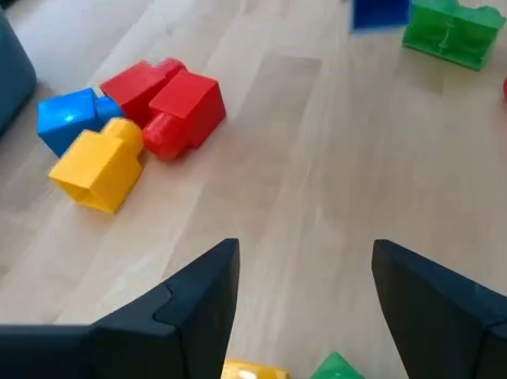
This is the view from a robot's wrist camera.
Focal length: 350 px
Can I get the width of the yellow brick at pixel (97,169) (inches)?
~2.3 inches.
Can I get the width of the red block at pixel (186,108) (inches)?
~1.6 inches.
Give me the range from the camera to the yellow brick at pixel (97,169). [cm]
~20.3 centimeters.
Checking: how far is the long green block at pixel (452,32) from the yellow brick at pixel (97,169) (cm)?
~26.1 centimeters.
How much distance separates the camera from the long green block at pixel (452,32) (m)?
~0.256 meters.
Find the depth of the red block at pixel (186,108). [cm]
~22.4 centimeters.
